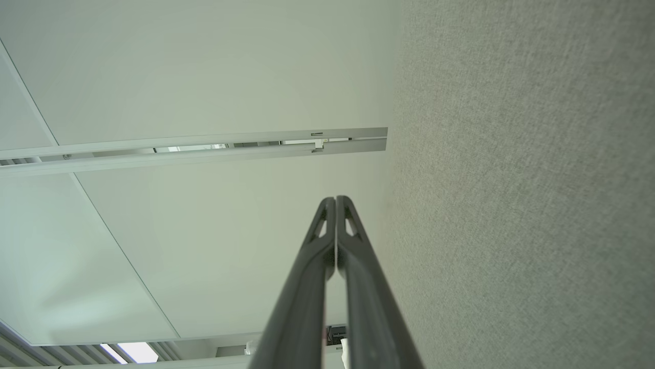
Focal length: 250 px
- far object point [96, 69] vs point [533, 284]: Point [96, 69].
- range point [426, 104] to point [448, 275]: 0.18 metres.
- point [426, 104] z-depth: 0.28 metres.
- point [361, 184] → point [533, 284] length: 0.70 metres.
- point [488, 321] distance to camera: 0.19 metres.
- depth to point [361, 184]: 0.85 metres.
